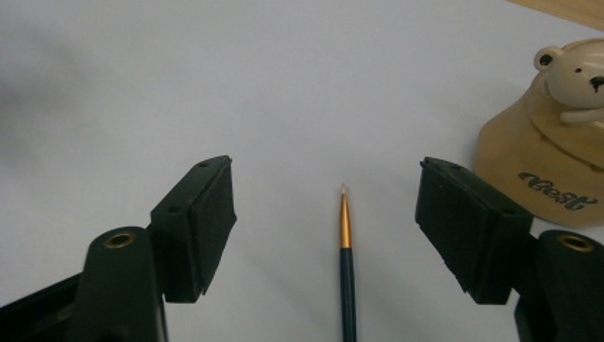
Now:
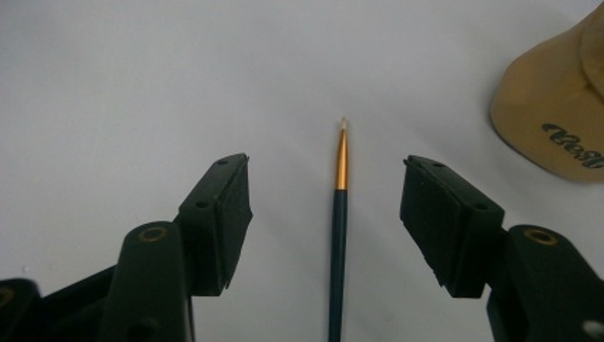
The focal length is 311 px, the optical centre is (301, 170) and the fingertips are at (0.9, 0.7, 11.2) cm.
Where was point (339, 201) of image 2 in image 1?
[345, 259]
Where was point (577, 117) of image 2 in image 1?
[544, 164]
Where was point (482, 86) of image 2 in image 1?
[461, 148]
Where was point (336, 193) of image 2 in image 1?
[342, 251]
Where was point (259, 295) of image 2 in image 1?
out of view
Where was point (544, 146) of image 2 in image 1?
[527, 193]
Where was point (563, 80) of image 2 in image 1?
[523, 135]
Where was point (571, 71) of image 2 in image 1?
[527, 127]
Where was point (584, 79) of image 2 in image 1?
[538, 131]
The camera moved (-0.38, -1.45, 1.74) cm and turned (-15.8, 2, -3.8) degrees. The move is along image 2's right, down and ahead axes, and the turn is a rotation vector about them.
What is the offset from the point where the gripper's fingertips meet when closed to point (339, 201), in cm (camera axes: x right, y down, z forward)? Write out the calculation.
Match in image 1: (345, 259)
Lens distortion: small
Corrected for the turn = (345, 259) rotated by (15.8, -2, 3.8) degrees = (329, 173)
Parallax in y = 173 − 201 = -28 px
Pixels from centre = 173 − 170 = 3 px
Depth = (focal length × move down − pixels from centre × move ahead) / parallax = (311 × (-1.45) − 3 × 1.74) / (-28) = (-450.95 − 5.22) / (-28) = -456.17 / (-28) = 16.3 cm
Right of the camera = (x − centre x) × depth / focal length = (339 − 301) × 16.3 / 311 = 2.0 cm
Down from the camera = (y − centre y) × depth / focal length = (201 − 170) × 16.3 / 311 = 1.6 cm
From the fingertips = (right, down, depth) − fingertips = (2.0, 1.6, 16.3) − (0.9, 0.7, 11.2) = (1.1, 0.9, 5.1) cm
Would closing now pinch that exact spot? no
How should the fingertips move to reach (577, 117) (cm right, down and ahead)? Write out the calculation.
Match in image 1: (544, 164)
Lens distortion: small
Corrected for the turn = (544, 164) rotated by (15.8, -2, 3.8) degrees = (538, 93)
Parallax in x = 538 − 577 = -39 px
Pixels from centre = 538 − 301 = 237 px
Depth = (focal length × move right − pixels from centre × move ahead) / parallax = (311 × (-0.38) − 237 × 1.74) / (-39) = (-118.18 − 412.38) / (-39) = -530.56 / (-39) = 13.6 cm
Right of the camera ≈ 12.2 cm
Down from the camera ≈ -2.4 cm
From the fingertips = (right, down, depth) − fingertips = (12.2, -2.4, 13.6) − (0.9, 0.7, 11.2) = (11.3, -3.1, 2.4) cm
Would closing now pinch that exact spot? no
